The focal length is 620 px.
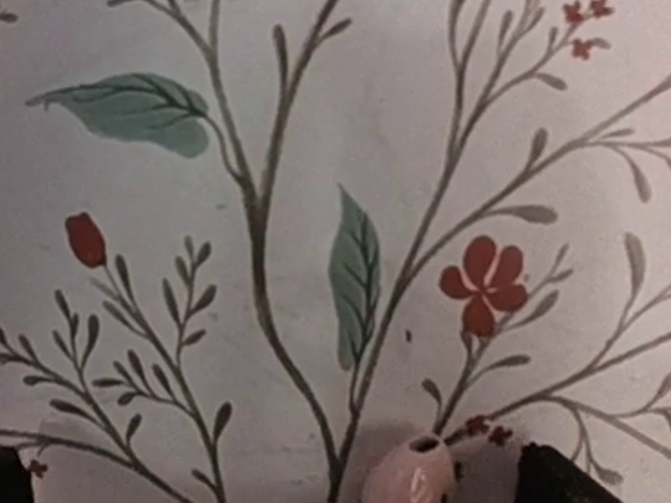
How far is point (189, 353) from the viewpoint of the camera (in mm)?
100

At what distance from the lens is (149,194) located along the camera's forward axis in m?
0.096

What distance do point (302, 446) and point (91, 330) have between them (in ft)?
0.135

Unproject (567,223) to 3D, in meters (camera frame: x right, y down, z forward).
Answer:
(0.039, -0.004, 0.098)

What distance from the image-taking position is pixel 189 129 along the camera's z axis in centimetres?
9.5

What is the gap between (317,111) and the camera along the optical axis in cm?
9.5

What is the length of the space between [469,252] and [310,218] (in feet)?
0.086

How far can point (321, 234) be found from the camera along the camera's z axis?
9.8 cm

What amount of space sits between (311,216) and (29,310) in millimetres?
52

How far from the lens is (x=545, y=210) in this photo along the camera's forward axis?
9.8 cm

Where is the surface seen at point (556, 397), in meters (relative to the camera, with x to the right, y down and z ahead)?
(0.039, 0.026, 0.103)

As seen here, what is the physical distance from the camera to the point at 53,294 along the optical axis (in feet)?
0.323

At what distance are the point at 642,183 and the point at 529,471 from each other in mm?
52

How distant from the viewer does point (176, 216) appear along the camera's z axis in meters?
0.097

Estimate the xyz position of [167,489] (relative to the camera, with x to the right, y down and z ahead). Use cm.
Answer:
(-2.9, 4.4, 10.4)

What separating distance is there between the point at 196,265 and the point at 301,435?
1.34 inches

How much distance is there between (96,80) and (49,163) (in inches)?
0.64

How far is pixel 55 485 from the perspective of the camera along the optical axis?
0.104 metres
